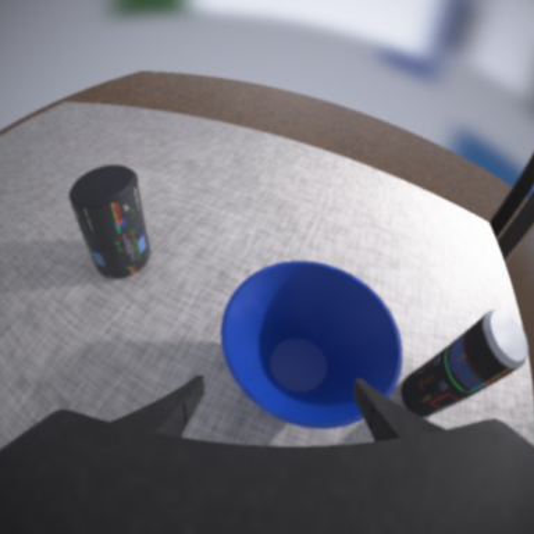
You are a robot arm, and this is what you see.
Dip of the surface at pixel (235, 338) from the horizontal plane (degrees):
58 deg
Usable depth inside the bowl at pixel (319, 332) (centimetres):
6.6 centimeters
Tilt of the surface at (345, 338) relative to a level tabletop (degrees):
57 deg
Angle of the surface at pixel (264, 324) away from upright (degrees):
33 deg
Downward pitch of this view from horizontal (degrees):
48 deg
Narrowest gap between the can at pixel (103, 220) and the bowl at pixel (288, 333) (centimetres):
13.0 centimeters
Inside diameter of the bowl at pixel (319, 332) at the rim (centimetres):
14.0 centimeters
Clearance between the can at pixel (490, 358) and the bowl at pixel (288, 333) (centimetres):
3.9 centimeters
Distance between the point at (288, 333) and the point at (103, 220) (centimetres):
20.8 centimeters
